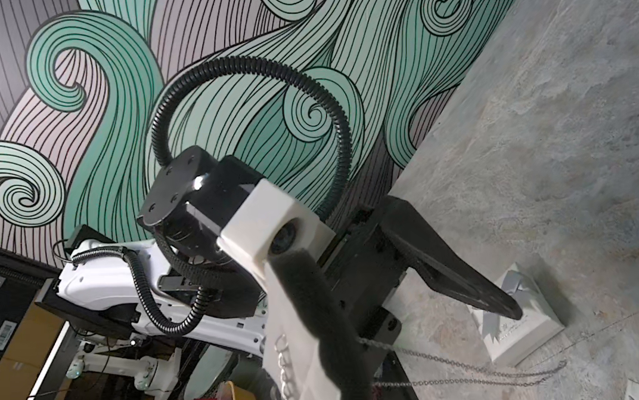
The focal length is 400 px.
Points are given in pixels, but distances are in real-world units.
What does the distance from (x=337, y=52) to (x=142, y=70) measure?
0.330 meters

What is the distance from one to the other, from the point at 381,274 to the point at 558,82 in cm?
44.6

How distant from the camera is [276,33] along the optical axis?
0.710 m

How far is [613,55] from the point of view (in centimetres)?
47.8

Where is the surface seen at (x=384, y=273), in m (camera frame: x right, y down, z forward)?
(0.042, 0.043, 0.249)

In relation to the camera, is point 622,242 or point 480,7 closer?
point 622,242

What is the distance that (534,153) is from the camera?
0.510 meters

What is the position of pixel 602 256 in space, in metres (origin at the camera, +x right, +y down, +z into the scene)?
(0.282, 0.052, 0.379)

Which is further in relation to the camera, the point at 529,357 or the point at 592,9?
the point at 592,9

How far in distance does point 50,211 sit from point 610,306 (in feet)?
2.760

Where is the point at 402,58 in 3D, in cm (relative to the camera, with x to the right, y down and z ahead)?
(16.1, -24.7, 76.5)

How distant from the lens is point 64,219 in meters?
0.750

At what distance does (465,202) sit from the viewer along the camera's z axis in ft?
1.890

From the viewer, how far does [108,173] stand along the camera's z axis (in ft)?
2.413

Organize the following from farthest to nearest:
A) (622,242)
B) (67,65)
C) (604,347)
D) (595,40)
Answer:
(67,65), (595,40), (622,242), (604,347)

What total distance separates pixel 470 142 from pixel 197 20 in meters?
0.477

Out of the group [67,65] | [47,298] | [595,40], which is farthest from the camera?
[67,65]

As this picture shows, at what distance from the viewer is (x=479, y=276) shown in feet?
0.653

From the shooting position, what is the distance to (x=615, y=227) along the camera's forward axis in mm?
382

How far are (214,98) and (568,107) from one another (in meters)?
0.542

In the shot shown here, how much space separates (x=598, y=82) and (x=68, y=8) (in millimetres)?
747

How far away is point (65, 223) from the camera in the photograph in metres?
0.755

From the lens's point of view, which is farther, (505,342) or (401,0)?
(401,0)
